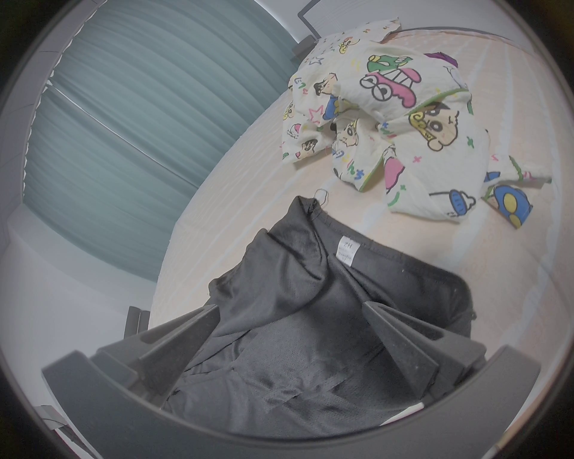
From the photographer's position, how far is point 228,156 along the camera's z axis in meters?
0.840

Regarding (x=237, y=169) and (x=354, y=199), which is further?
(x=237, y=169)

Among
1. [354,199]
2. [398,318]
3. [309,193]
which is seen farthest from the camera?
[309,193]

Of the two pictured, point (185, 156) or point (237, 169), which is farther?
point (185, 156)

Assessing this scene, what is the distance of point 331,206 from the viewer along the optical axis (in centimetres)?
17.3

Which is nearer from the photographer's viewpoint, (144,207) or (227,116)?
(227,116)

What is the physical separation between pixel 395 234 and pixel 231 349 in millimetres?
222

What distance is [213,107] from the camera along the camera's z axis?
3.305 ft

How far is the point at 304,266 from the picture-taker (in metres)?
0.146

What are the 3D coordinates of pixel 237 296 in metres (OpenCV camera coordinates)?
(-0.063, 0.085, 0.183)

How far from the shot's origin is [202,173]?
50.16 inches

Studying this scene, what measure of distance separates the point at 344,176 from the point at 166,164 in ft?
5.120

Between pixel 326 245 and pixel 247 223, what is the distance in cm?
17.7

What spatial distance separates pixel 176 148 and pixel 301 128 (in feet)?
4.628

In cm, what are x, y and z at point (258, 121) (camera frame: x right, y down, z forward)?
(-17.2, -66.3, 82.2)

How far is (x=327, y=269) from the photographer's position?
134 millimetres

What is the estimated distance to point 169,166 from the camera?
1.116 metres

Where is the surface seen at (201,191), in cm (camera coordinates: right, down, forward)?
(-54.7, -24.2, 89.9)

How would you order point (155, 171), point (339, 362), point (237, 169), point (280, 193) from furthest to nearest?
point (155, 171)
point (237, 169)
point (280, 193)
point (339, 362)

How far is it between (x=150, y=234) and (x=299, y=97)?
6.594 ft

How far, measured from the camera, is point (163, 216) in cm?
135.1

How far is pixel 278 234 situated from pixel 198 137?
1.415 meters

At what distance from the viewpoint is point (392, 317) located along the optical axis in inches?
2.42
